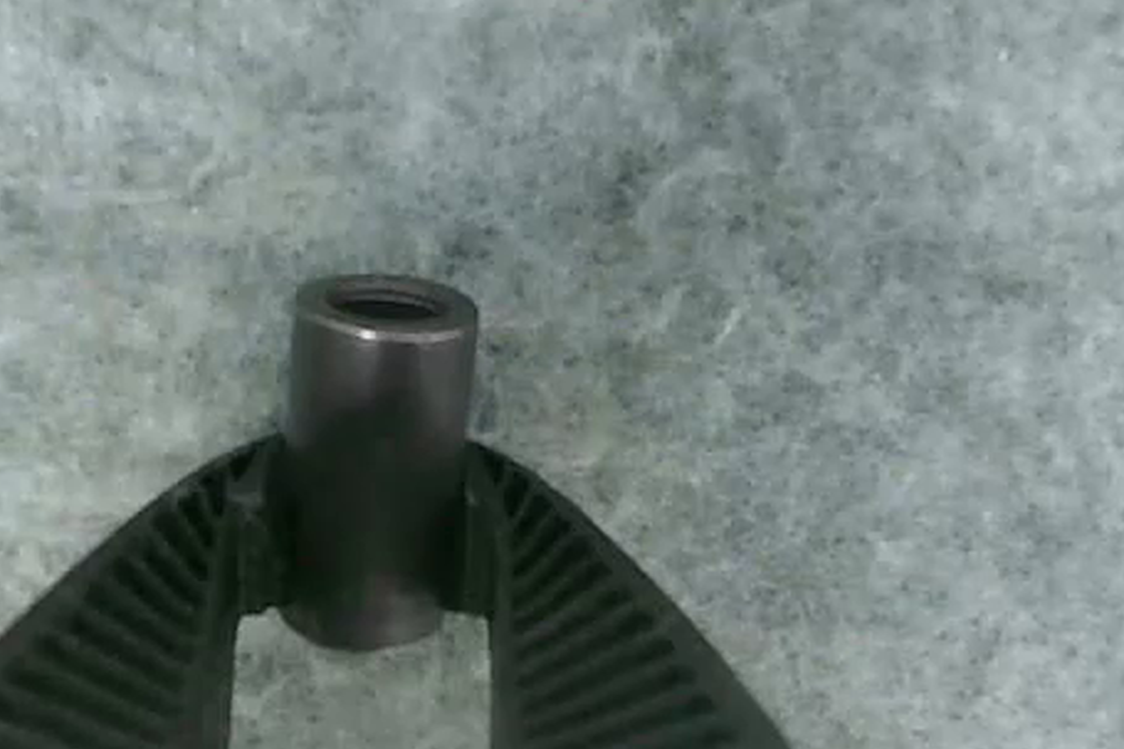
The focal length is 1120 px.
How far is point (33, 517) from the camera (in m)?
0.132
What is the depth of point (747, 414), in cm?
14.0
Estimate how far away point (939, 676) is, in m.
0.148
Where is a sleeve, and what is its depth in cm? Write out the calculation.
Pixel: (379, 418)
Opposite edges: (283, 456), (462, 470)
Size in the image = sqrt((462 - 283)**2 + (470 - 456)**2) = 180 px
Actual size ~ 1.9 cm
Depth = focal length * actual size / size in the image = 1120 * 1.9 / 180 = 11.8 cm
